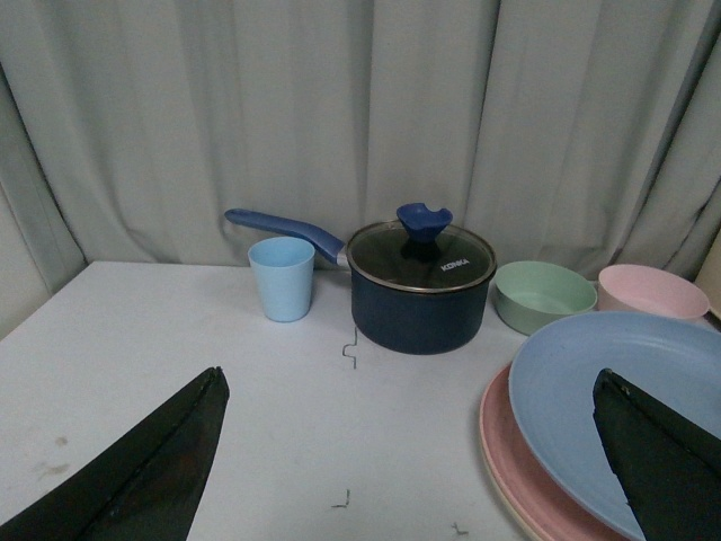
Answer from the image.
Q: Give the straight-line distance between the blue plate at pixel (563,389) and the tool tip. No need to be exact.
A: Around 0.39 metres
